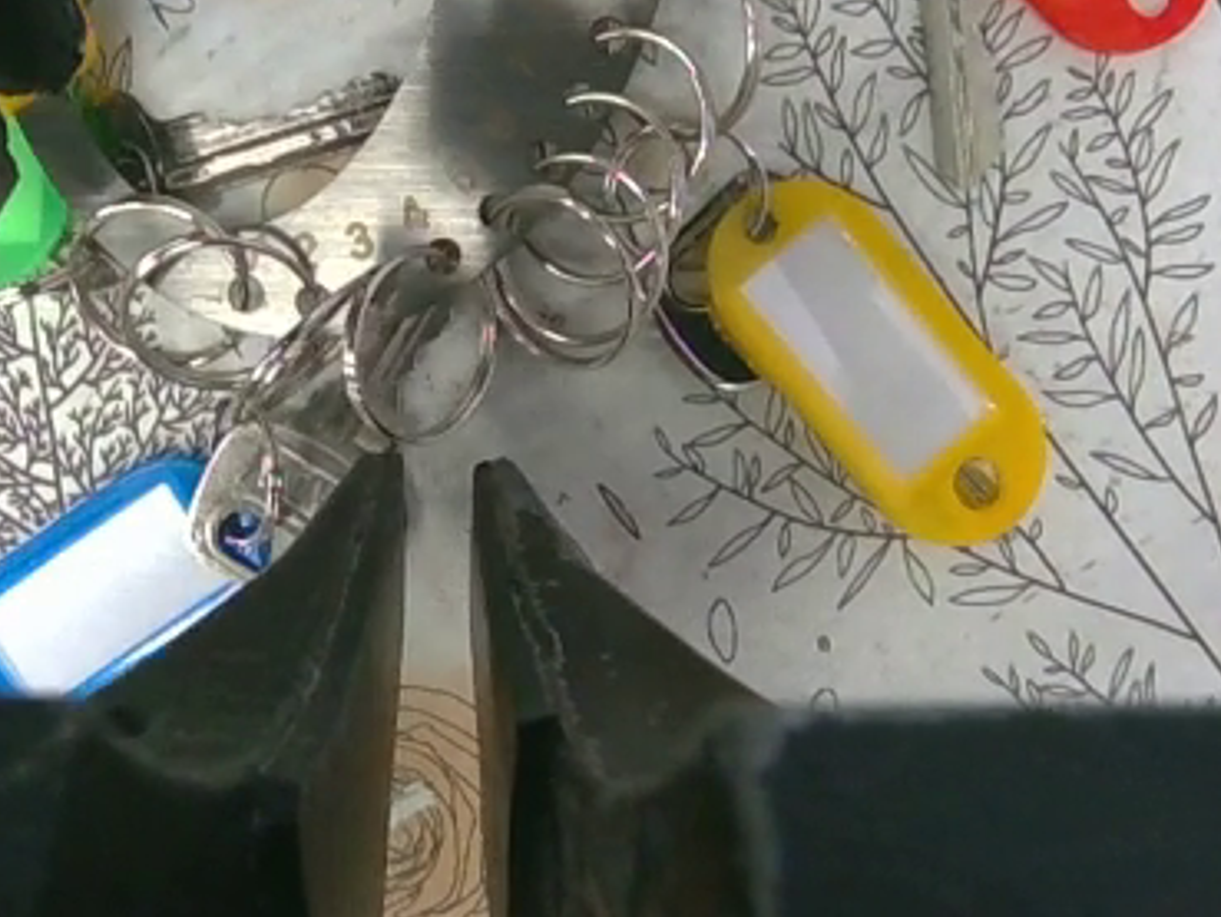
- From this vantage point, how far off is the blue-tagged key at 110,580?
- ~0.158 meters.
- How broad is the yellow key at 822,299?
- ~0.022 meters.
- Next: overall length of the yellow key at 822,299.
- ~0.048 meters.
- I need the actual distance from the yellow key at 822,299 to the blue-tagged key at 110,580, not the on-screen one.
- ~0.092 meters.
